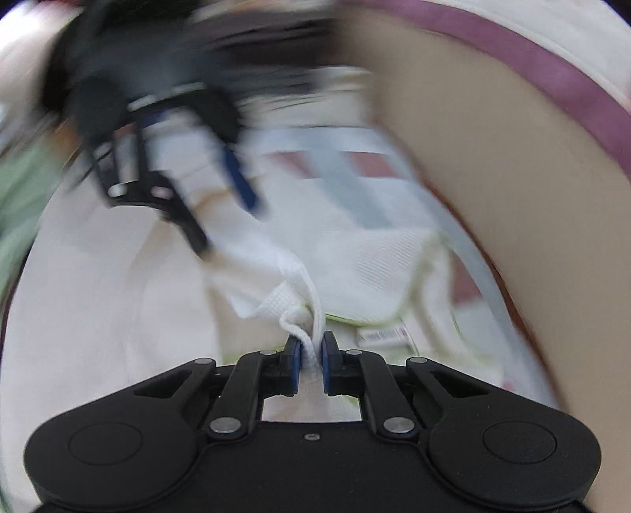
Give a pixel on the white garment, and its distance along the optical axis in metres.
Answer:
(355, 268), 0.267 metres

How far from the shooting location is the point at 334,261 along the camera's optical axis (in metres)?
0.27

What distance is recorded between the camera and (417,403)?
75 millimetres

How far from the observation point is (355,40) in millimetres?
476

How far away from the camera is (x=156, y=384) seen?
0.07m

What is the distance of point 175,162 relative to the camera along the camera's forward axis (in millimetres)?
334

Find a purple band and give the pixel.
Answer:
[552, 79]

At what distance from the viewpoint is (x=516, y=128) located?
246 millimetres

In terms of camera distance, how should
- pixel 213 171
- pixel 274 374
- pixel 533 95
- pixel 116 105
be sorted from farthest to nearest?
pixel 213 171 → pixel 533 95 → pixel 116 105 → pixel 274 374

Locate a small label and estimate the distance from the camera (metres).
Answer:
(382,336), 0.239 metres

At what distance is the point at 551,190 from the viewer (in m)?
0.23

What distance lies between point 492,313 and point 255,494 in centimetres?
33.3

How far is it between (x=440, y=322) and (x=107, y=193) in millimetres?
280

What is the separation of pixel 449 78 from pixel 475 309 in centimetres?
31.5

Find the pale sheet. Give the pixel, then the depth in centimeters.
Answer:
(98, 296), 19.9 centimeters

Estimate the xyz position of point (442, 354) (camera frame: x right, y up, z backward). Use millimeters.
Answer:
(117, -71, -238)

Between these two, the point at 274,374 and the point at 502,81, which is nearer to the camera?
the point at 274,374

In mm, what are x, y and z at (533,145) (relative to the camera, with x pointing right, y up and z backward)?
(244, 142, -232)

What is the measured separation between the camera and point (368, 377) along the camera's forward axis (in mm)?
81

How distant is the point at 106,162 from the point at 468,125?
392mm

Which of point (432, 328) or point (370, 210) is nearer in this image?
point (432, 328)
